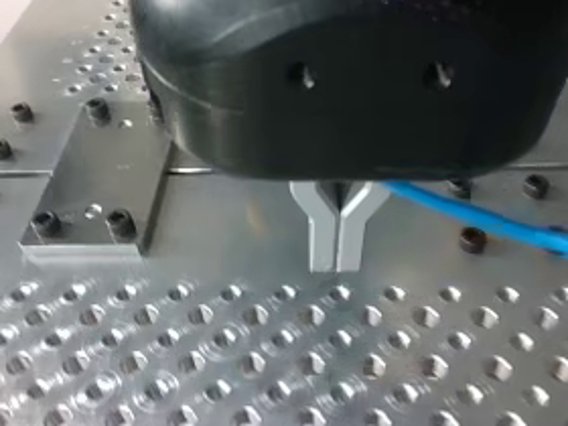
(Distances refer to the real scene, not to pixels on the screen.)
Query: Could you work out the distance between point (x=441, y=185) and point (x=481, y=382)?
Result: 9.4 centimetres
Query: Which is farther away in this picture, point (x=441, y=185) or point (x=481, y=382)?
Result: point (x=441, y=185)
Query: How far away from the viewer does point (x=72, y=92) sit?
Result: 33.5 centimetres
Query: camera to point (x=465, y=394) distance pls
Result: 19.2 centimetres
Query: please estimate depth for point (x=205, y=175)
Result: 27.7 centimetres
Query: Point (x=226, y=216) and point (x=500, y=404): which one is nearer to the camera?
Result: point (x=500, y=404)
